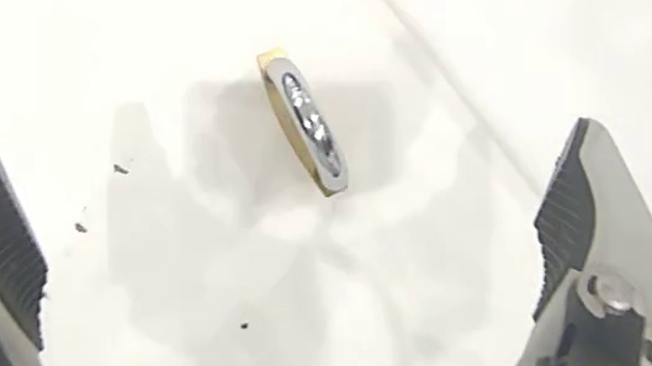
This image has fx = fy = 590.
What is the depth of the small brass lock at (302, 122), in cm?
19.0
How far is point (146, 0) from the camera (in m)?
0.197
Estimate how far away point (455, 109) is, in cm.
20.0
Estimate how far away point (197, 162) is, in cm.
19.8
